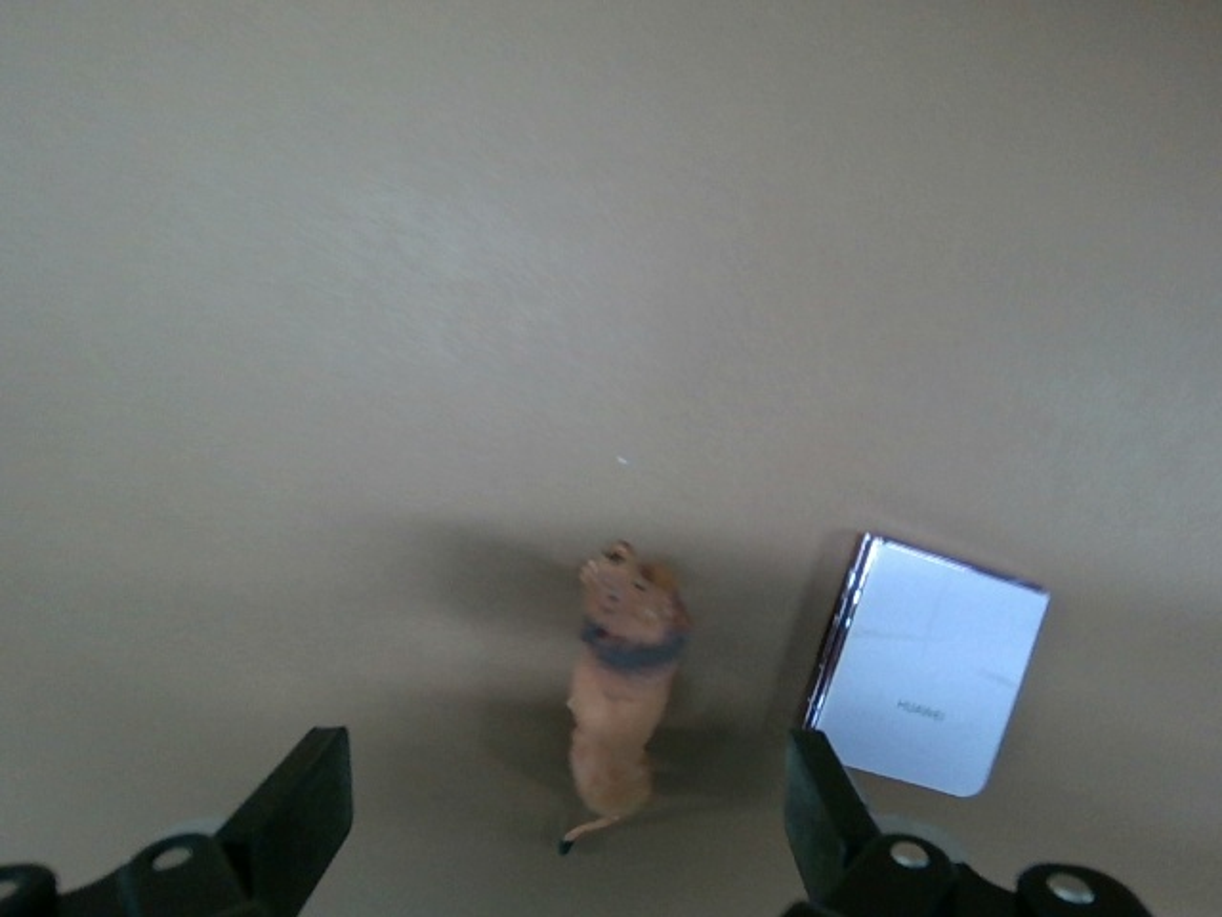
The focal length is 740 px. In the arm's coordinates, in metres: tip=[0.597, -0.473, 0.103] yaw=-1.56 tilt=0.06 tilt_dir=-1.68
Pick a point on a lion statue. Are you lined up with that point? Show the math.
Lion statue: pixel (623, 696)
Spot straight below the gripper: (570, 606)
Gap right in the picture ≈ 0.017 m
Gap up in the picture ≈ -0.023 m
Picture right, in the arm's axes = (cos(yaw), sin(yaw)) = (cos(-1.56), sin(-1.56)) = (0.011, -1.000)
Picture up, in the arm's axes = (-sin(yaw), cos(yaw)) = (1.000, 0.011)
Move = gap right × picture right + gap up × picture up = 0.017 × (0.011, -1.000) + (-0.023) × (1.000, 0.011) = (-0.023, -0.017) m
Goal = tip + move = (0.597, -0.473) + (-0.023, -0.017) = (0.574, -0.490) m
Distance to move = √((-0.023)² + (-0.017)²) = 0.029 m
Lined up (within 0.02 m)? 0.029 ≥ 0.02, so no
